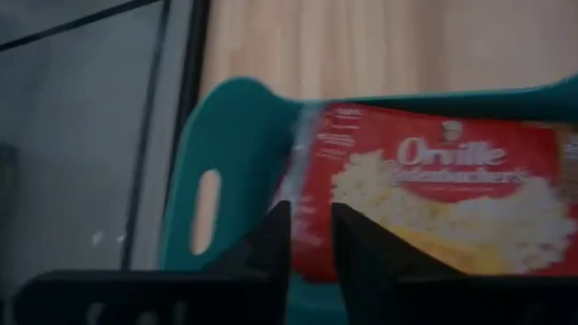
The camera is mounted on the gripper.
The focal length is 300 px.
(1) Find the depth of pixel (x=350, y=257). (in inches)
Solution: I'd estimate 3.2 in.
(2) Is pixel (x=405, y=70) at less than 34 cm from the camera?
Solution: Yep.
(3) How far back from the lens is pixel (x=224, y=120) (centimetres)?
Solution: Looks like 21.8 cm.
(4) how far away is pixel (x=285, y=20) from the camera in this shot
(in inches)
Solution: Estimated at 13.3 in.
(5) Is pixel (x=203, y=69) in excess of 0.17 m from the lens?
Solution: Yep.
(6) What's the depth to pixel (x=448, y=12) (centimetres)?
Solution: That's 27.1 cm.
